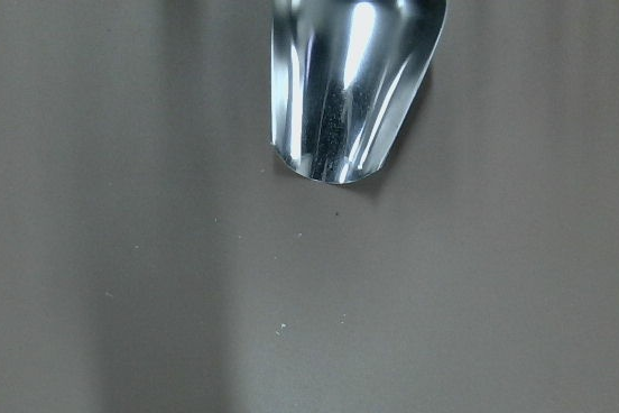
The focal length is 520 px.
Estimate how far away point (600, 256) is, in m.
0.334
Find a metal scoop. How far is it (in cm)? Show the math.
Location: (351, 58)
Endpoints: (271, 92), (416, 92)
Size in pixels = 416 - 271 = 145 px
Real size ~ 8.5 cm
Distance = focal length * real size / size in pixels = 520 * 8.5 / 145 = 30.5 cm
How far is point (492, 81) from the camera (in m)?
0.329
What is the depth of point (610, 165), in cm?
33.1
